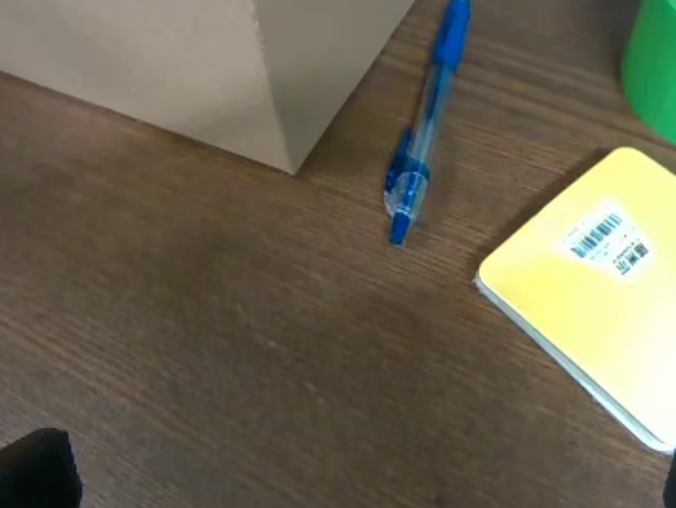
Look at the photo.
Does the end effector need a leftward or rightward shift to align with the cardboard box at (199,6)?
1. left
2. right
1. left
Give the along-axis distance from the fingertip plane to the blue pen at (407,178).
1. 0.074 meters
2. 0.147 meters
2. 0.147 meters
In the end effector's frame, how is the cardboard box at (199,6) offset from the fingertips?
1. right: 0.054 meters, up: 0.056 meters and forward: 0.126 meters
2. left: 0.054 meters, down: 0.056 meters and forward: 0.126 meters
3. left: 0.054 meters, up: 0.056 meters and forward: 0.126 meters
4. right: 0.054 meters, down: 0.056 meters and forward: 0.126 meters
3. left: 0.054 meters, up: 0.056 meters and forward: 0.126 meters
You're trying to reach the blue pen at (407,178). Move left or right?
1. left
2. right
2. right
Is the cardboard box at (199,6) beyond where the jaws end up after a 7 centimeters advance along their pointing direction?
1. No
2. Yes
2. Yes
